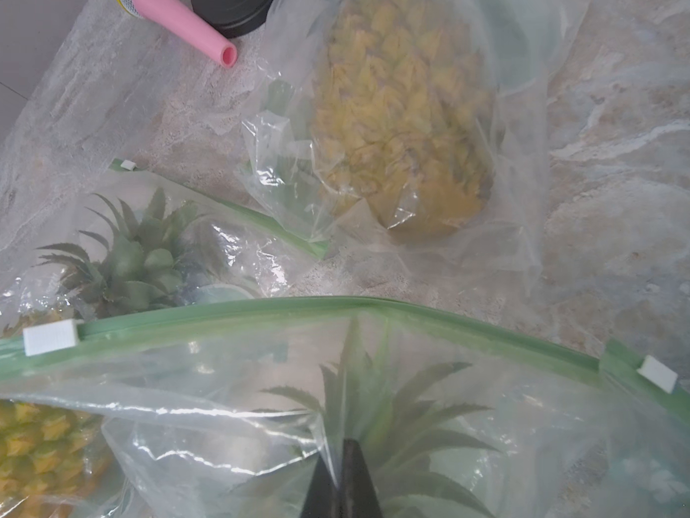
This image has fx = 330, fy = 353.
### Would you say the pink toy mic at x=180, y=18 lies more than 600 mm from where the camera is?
No

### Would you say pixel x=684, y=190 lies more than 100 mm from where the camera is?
Yes

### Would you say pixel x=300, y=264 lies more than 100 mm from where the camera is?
Yes

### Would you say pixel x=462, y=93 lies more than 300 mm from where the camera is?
No

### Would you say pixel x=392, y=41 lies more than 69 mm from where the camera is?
Yes

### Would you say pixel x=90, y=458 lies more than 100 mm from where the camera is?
Yes

